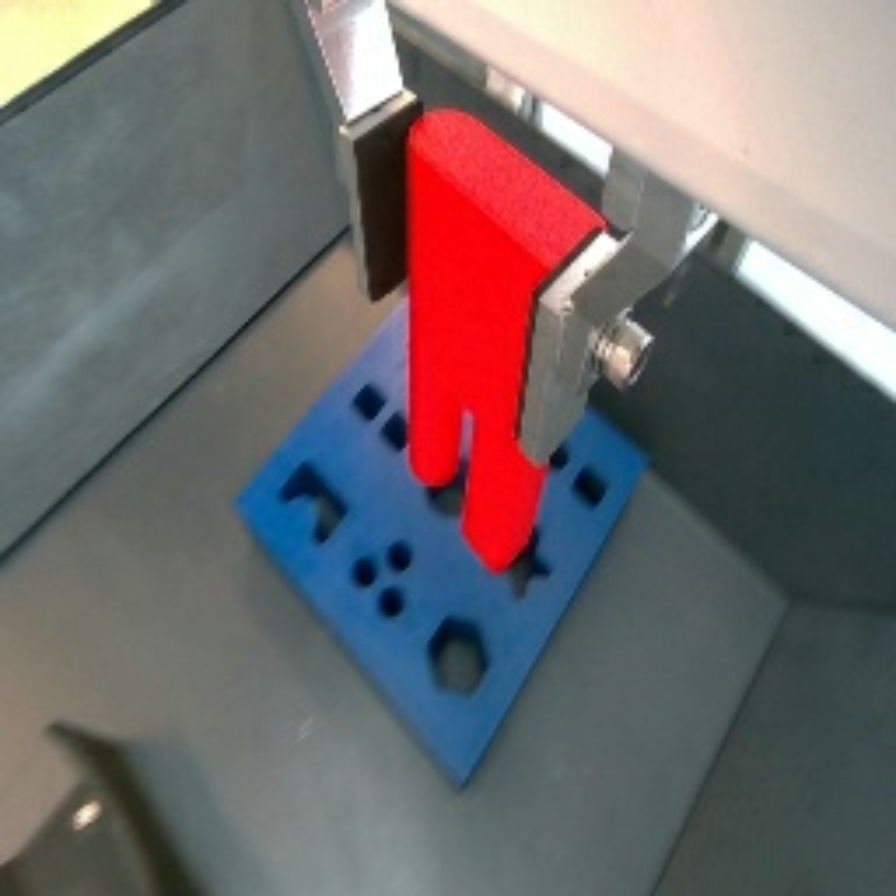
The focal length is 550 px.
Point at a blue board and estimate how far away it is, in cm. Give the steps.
Position in the image: (379, 554)
Opposite edges: (278, 452), (559, 617)
Span in the image = sqrt((559 - 278)**2 + (617 - 452)**2) = 326 px
True span ~ 23.3 cm
Distance from the camera = focal length * true span / span in the image = 550 * 23.3 / 326 = 39.3 cm
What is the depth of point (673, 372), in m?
0.427
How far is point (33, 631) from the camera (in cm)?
43.3
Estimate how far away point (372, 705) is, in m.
0.410
